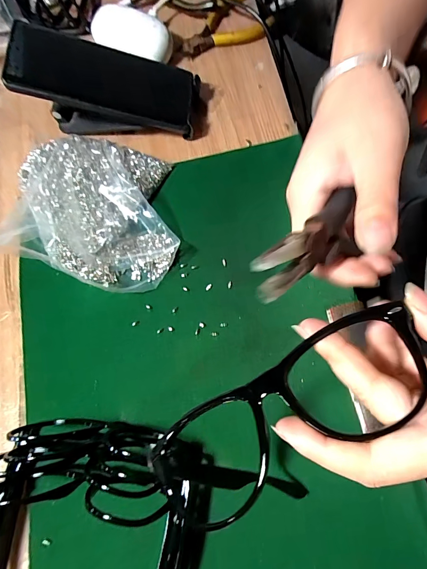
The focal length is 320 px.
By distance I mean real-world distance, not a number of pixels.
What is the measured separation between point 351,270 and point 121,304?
23.5 centimetres

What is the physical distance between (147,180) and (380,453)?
33.4cm

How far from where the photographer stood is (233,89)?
41.3 cm

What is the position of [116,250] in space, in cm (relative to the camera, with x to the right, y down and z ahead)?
(-8.5, -2.6, 35.3)

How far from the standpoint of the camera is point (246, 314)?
30.3 cm

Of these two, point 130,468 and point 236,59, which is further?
point 236,59

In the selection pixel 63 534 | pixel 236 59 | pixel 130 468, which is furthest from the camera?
pixel 236 59

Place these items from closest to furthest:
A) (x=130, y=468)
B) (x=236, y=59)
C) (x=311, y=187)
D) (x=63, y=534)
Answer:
(x=311, y=187) < (x=130, y=468) < (x=63, y=534) < (x=236, y=59)

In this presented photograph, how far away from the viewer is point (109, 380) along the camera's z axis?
0.311 m

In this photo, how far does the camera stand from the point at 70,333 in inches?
13.35

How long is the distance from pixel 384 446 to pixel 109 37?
514 millimetres

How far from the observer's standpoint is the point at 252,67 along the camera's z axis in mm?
418

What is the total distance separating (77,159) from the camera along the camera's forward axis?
37.0 cm

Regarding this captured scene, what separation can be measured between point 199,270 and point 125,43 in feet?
0.983

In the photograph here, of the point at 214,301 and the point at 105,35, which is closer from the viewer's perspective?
the point at 214,301

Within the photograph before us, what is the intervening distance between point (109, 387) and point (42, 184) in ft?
0.675

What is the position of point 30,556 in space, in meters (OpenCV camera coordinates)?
(-0.141, 0.224, 0.271)

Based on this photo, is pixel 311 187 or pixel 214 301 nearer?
pixel 311 187

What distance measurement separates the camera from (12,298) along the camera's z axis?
1.212ft

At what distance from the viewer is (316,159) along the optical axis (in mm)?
166

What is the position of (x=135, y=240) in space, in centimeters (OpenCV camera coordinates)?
(-6.7, -3.6, 35.1)

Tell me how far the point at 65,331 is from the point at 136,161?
0.184 meters

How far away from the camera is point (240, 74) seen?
0.421m
